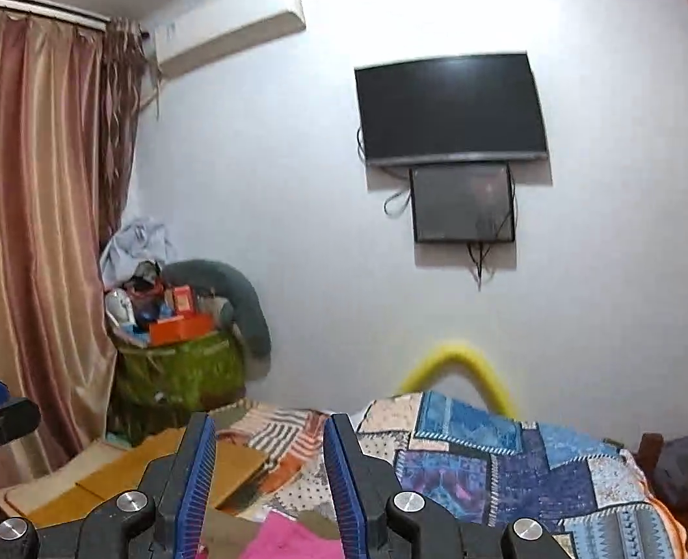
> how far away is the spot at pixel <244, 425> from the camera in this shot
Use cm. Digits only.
109.3
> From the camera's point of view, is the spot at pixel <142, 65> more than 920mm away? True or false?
true
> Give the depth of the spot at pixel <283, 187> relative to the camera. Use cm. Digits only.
177.7
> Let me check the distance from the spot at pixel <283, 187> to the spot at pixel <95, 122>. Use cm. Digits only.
110.5
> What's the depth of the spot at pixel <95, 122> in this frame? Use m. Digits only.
1.722
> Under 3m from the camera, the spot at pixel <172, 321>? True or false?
true
